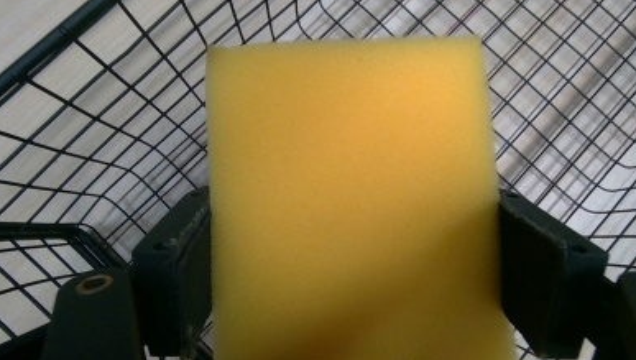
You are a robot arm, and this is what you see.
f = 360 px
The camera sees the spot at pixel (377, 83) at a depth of 8cm.
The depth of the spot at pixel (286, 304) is 8cm.
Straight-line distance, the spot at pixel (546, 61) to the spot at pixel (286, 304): 16cm.
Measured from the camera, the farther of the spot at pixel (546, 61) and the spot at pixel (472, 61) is the spot at pixel (546, 61).
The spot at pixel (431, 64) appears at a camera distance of 8cm.
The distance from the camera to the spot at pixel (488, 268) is 8cm.
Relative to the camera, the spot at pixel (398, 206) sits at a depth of 8cm.
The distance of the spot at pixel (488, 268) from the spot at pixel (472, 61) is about 5cm.
